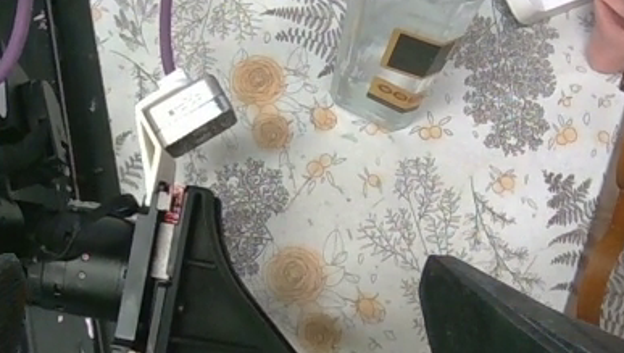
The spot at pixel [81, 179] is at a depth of 49.4 centimeters.
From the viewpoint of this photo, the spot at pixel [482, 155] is 51.8 centimeters away.
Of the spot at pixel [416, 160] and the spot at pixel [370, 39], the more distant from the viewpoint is the spot at pixel [416, 160].
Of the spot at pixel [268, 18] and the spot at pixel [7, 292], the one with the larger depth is the spot at pixel [268, 18].
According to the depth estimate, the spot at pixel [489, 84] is 53.3 centimeters from the camera.
